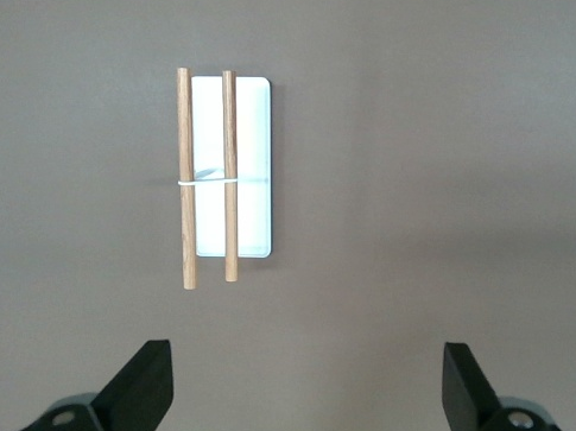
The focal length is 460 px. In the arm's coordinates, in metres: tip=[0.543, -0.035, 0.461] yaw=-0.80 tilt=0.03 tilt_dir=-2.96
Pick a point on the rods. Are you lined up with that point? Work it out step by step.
Rods: at (230, 179)
Where the gripper would land: (334, 204)
Gap right in the image ≈ -0.116 m
Gap up in the image ≈ 0.043 m
Image right, in the arm's axes = (cos(yaw), sin(yaw)) = (cos(-0.80), sin(-0.80)) = (0.697, -0.717)
Image up, in the arm's axes = (-sin(yaw), cos(yaw)) = (0.717, 0.697)
Move = gap right × image right + gap up × image up = -0.116 × (0.697, -0.717) + 0.043 × (0.717, 0.697) = (-0.050, 0.113) m
New position = tip + move = (0.543, -0.035) + (-0.050, 0.113) = (0.493, 0.078) m
Length of the move = √((-0.050)² + 0.113²) = 0.124 m
Lined up (within 0.02 m)? 0.124 ≥ 0.02, so no
